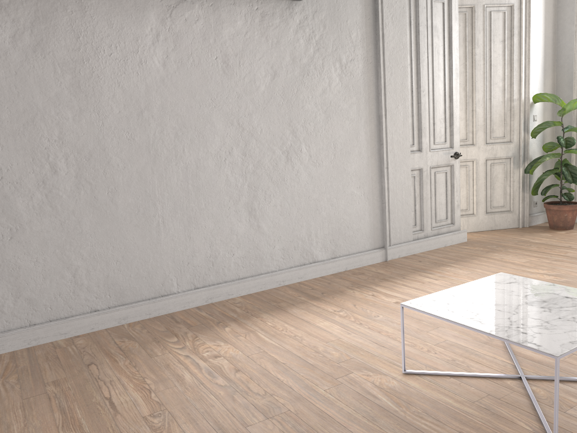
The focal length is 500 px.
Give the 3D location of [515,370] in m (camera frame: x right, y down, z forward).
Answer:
(1.20, 0.79, 2.64)

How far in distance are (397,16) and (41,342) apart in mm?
4218

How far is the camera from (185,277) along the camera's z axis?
4.00 meters

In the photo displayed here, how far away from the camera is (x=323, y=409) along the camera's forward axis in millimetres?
2391

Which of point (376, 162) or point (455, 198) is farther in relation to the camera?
point (455, 198)

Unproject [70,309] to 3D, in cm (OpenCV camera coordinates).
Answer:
(-155, 64, 357)

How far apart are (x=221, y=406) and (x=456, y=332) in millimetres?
1592

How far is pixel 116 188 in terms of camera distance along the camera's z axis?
12.0 ft

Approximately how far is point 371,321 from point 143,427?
67.6 inches

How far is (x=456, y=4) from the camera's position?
532 cm

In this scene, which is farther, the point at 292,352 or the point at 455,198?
the point at 455,198

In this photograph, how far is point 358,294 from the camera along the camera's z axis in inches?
161

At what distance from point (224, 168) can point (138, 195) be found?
73 centimetres

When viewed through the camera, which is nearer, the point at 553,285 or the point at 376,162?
the point at 553,285

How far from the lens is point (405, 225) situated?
523 cm

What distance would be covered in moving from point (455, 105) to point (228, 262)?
3.10 meters

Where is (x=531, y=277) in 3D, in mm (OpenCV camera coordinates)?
(2048, 480, 4220)

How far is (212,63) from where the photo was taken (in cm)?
394

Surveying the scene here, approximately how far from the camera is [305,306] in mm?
3865

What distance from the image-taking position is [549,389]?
2436mm

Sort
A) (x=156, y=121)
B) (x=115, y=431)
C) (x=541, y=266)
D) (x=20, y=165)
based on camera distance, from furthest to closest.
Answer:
(x=541, y=266)
(x=156, y=121)
(x=20, y=165)
(x=115, y=431)

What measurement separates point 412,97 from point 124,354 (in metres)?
3.70

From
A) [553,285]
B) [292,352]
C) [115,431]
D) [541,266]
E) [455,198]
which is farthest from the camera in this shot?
[455,198]
